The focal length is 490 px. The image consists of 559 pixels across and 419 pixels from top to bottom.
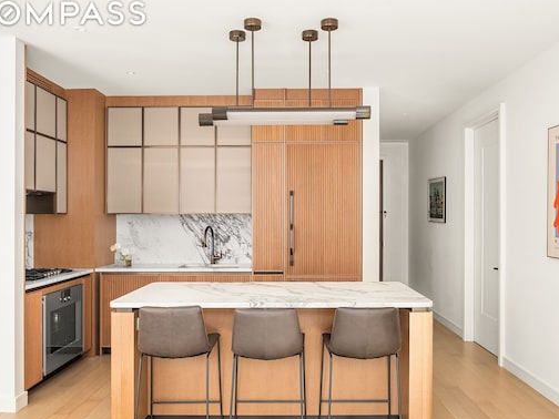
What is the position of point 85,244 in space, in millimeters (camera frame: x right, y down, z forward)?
(-1975, 359, 5111)

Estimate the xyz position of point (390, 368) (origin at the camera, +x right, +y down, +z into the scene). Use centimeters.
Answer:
(75, 107, 323)

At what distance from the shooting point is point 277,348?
9.36ft

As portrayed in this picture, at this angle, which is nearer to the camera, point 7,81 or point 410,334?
point 410,334

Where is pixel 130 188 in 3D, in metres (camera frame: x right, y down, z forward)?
(-1.62, -0.22, 5.42)

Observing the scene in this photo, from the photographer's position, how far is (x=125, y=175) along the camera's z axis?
5412 millimetres

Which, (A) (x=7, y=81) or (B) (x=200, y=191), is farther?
(B) (x=200, y=191)

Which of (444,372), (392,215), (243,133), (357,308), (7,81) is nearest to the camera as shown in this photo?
(357,308)

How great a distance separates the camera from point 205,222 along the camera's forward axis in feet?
19.0

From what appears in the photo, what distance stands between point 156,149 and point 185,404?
2.96 metres

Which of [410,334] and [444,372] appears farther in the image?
[444,372]

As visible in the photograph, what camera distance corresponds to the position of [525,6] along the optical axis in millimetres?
3017

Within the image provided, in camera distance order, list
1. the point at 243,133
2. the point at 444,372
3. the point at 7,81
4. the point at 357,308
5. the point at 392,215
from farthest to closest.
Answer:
the point at 392,215 > the point at 243,133 > the point at 444,372 > the point at 7,81 > the point at 357,308

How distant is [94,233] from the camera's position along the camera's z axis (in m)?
5.12

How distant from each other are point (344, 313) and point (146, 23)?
2336 mm

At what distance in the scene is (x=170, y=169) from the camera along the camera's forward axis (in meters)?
5.40

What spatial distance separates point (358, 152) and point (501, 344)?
2307mm

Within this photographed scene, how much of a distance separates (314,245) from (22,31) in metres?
2.99

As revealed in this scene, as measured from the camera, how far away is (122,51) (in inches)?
156

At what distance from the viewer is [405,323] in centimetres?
314

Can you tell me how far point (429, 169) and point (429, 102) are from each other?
5.62 feet

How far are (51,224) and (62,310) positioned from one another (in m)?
1.09

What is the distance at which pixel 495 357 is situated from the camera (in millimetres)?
4886
